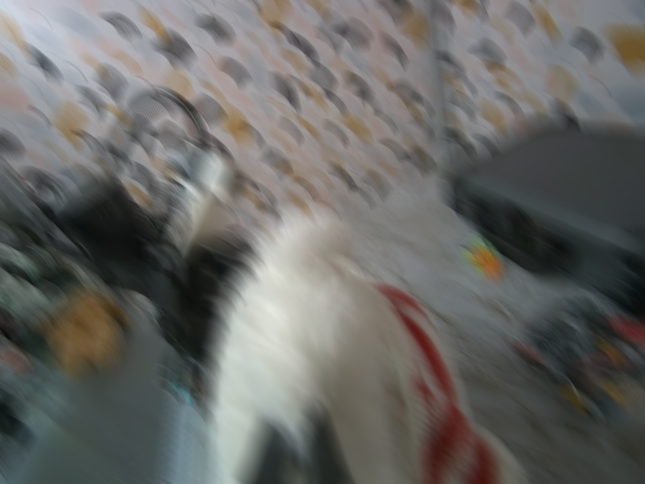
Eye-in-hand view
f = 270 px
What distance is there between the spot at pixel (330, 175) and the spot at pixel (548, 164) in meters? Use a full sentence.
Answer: A straight line from the spot at pixel (330, 175) to the spot at pixel (548, 164) would be 0.473m long.
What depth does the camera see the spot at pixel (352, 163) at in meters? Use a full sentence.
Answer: Relative to the camera, the spot at pixel (352, 163) sits at a depth of 0.796m.
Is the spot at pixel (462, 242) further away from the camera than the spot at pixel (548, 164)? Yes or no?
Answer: Yes
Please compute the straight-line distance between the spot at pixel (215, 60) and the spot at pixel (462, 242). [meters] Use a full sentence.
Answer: As the crow flies, the spot at pixel (215, 60) to the spot at pixel (462, 242) is 0.634m.
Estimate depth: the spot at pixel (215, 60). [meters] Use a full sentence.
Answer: Measured from the camera, the spot at pixel (215, 60) is 0.593m away.
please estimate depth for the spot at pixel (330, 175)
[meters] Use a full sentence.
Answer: The spot at pixel (330, 175) appears at a camera distance of 0.788m.
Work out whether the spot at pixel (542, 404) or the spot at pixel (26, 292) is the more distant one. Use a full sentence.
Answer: Out of the spot at pixel (542, 404) and the spot at pixel (26, 292), the one further from the camera is the spot at pixel (26, 292).
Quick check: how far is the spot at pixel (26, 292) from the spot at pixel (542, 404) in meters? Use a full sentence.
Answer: The segment joining the spot at pixel (26, 292) and the spot at pixel (542, 404) has a length of 1.501m.
